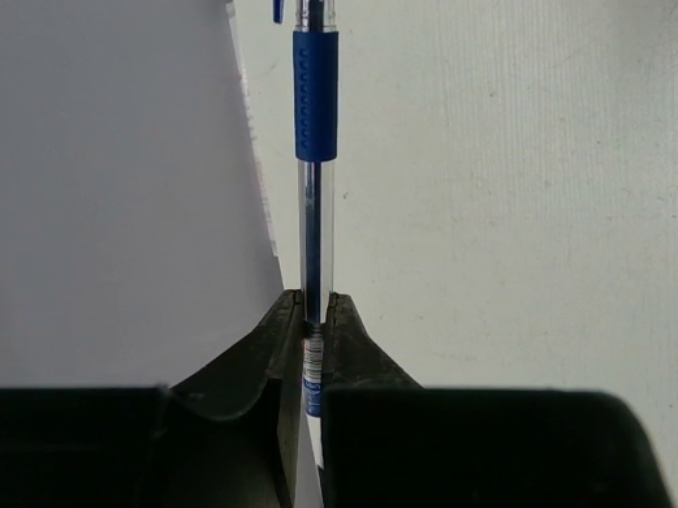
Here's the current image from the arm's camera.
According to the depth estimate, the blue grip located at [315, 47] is 4 inches from the camera.
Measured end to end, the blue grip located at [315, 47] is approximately 1 inch.
